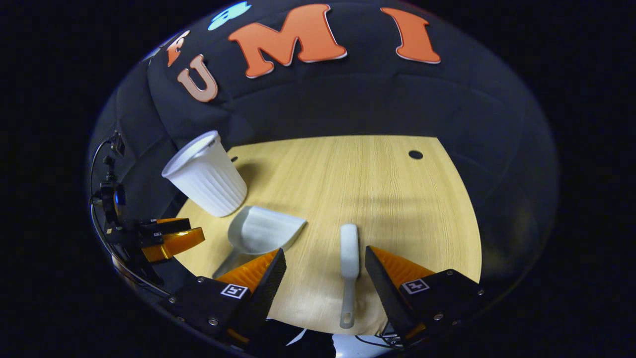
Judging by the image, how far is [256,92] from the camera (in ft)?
1.178

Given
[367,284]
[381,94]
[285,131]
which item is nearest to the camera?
[367,284]

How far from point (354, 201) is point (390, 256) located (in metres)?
0.245

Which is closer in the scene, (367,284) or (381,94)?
(367,284)

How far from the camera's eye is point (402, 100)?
301 mm

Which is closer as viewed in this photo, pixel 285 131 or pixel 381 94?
pixel 381 94

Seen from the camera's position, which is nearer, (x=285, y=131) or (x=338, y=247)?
(x=338, y=247)

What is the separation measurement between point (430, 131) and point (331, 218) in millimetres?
384

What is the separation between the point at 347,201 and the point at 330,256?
0.484 feet

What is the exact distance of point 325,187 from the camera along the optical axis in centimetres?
40.0

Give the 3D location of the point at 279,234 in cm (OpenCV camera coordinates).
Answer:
(-8.3, 12.7, 31.9)

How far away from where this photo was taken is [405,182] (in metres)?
0.358

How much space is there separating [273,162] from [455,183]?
569mm

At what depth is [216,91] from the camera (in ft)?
1.142

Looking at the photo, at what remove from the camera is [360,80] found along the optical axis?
28.9 centimetres

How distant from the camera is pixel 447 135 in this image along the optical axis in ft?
1.105

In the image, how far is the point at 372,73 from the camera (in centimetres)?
26.6

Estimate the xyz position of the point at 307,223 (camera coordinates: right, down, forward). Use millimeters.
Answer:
(-25, 99, 333)

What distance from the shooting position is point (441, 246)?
22.1 centimetres

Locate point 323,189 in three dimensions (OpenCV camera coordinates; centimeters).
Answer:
(1.3, 1.9, 39.5)

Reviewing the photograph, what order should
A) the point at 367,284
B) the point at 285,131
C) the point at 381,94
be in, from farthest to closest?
the point at 285,131
the point at 381,94
the point at 367,284

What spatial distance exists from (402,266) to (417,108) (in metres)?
0.404

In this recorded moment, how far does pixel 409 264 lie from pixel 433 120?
0.421 m
